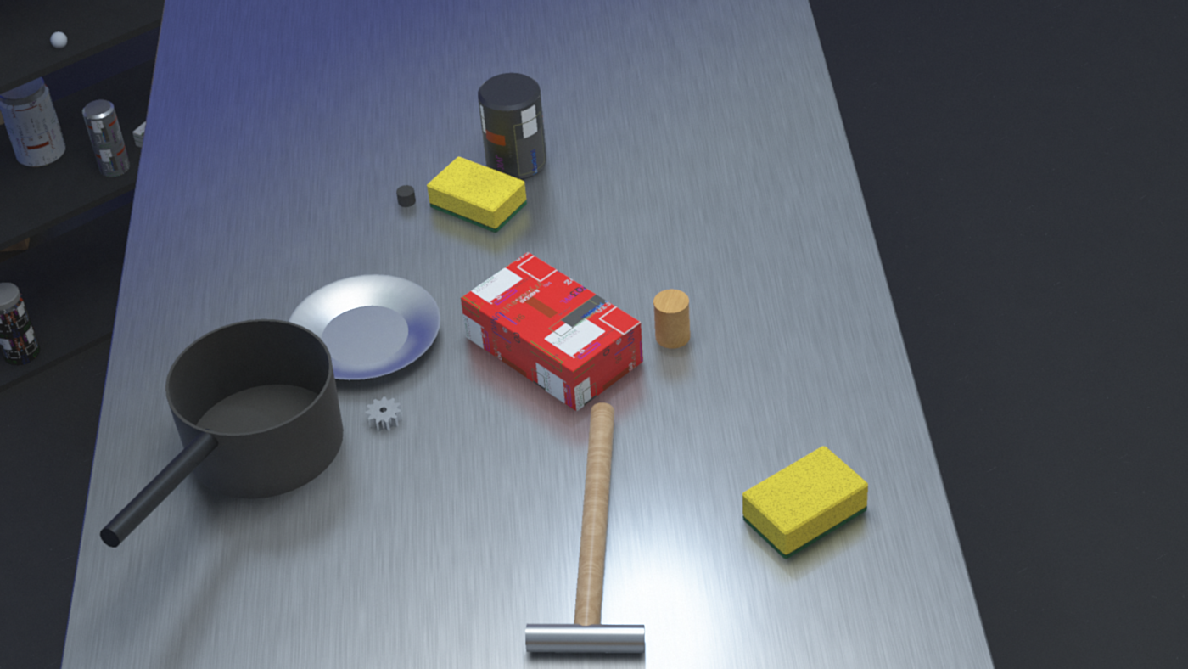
Measured from the camera, the farther of the can near (512, 125) and the hammer near (591, 563) is the can.
Checking point (443, 272) against point (165, 493), the one with less depth is point (165, 493).
In camera coordinates, the sponge near (804, 502) has a depth of 190cm.
Point (36, 605) sits 312cm from the camera.
